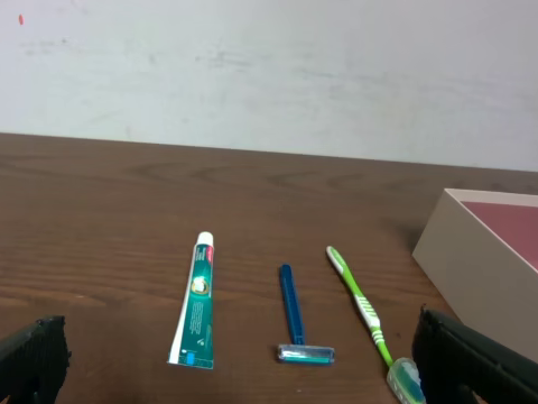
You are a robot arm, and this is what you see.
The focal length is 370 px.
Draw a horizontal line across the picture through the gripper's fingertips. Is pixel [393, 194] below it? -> No.
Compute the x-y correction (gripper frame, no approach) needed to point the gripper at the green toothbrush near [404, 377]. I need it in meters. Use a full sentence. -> To line the gripper up with the green toothbrush near [404, 377] in its own frame, it should move 0.125 meters right and 0.159 meters down.
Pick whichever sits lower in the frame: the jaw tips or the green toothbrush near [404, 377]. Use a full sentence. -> In the frame, the green toothbrush near [404, 377] appears lower than the jaw tips.
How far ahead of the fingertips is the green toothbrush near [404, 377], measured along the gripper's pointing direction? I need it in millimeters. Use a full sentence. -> The fingertips would come level with the green toothbrush near [404, 377] after a forward move of 111 millimeters.
